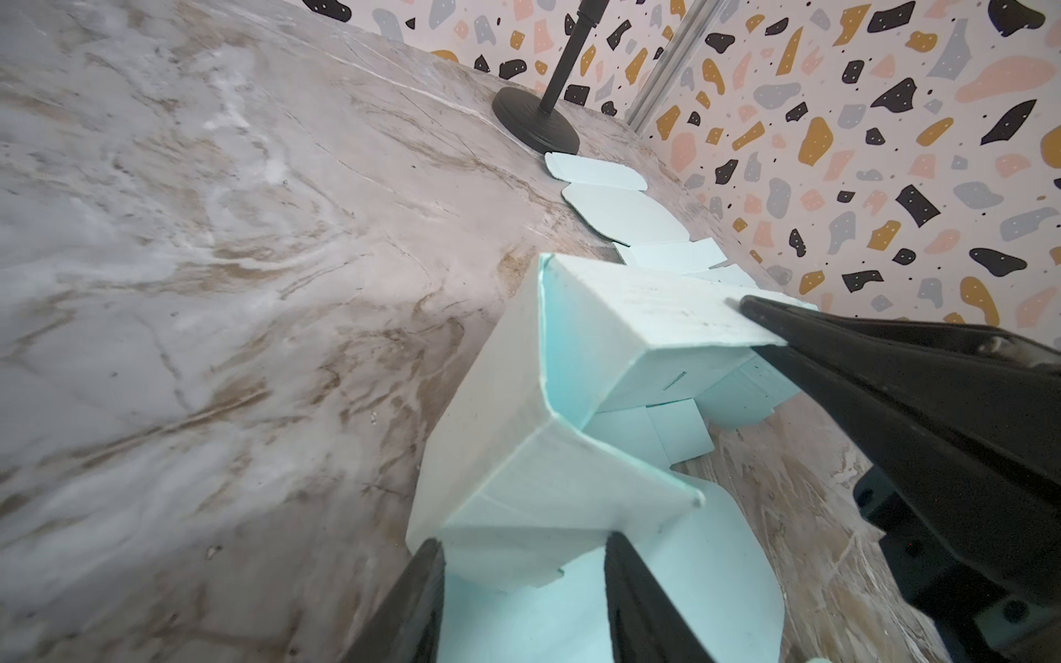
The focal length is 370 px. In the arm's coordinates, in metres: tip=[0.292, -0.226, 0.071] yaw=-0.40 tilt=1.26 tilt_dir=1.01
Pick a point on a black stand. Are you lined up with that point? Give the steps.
Black stand: pixel (543, 130)
Where the gripper would land, going straight down: (445, 613)
Offset right in the picture ≈ 0.044 m
Offset up in the picture ≈ 0.430 m
Picture right, in the arm's axes = (cos(yaw), sin(yaw)) = (cos(-0.40), sin(-0.40)) = (0.921, -0.389)
Picture up, in the arm's axes = (-sin(yaw), cos(yaw)) = (0.389, 0.921)
Move = offset right × picture right + offset up × picture up = 0.044 × (0.921, -0.389) + 0.430 × (0.389, 0.921) = (0.208, 0.379) m
Target = tip + move = (0.292, -0.226) + (0.208, 0.379) = (0.500, 0.153) m
Distance to move = √(0.208² + 0.379²) = 0.432 m
Lined up (within 0.02 m)? 0.432 ≥ 0.02, so no
